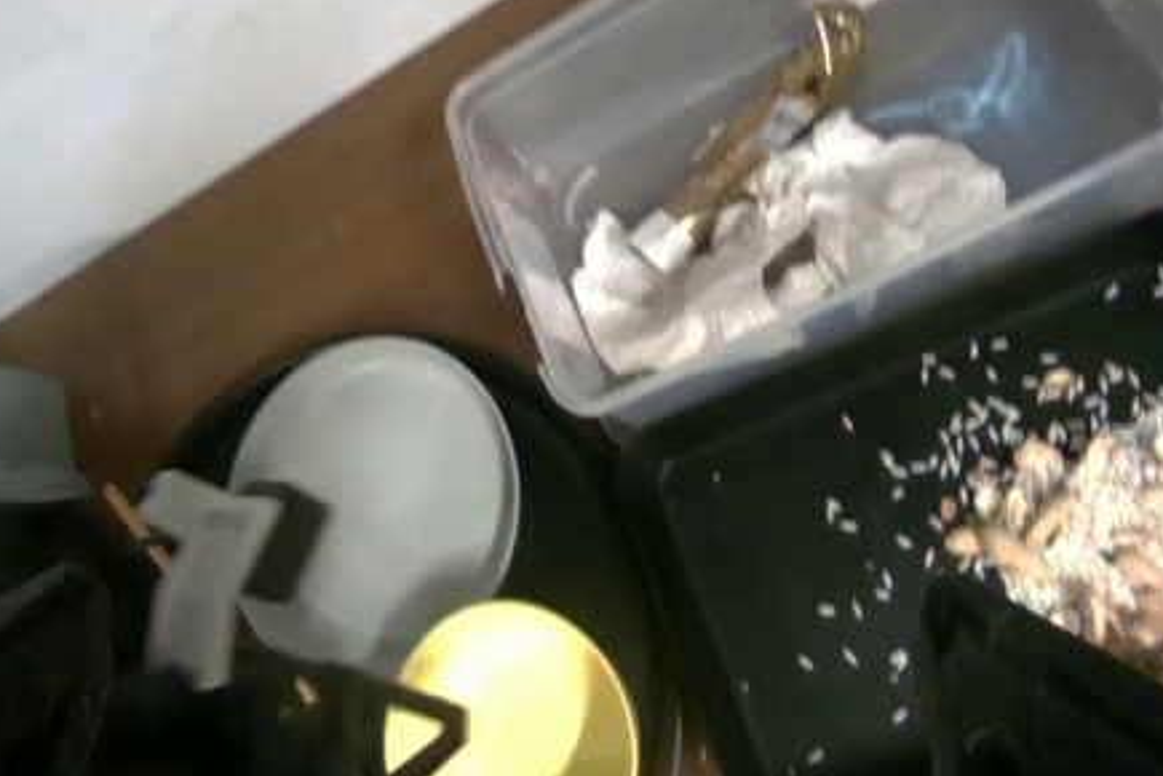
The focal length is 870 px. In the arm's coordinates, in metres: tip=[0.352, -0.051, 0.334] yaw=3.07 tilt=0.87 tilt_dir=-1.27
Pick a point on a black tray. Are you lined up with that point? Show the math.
Black tray: at (736, 472)
Going straight down, the gripper lands at: (805, 627)
Error right in the picture ~ -0.024 m
Error up in the picture ~ 0.070 m
Picture right, in the arm's axes = (cos(yaw), sin(yaw)) = (cos(3.07), sin(3.07)) = (-0.997, 0.072)
Picture up, in the arm's axes = (-sin(yaw), cos(yaw)) = (-0.072, -0.997)
Move = error right * picture right + error up * picture up = -0.024 * (-0.997, 0.072) + 0.070 * (-0.072, -0.997) = (0.019, -0.072) m
Goal = tip + move = (0.352, -0.051) + (0.019, -0.072) = (0.371, -0.123) m
Length of the move = sqrt(0.019**2 + (-0.072)**2) = 0.074 m
Lined up (within 0.02 m)? 0.074 >= 0.02, so no
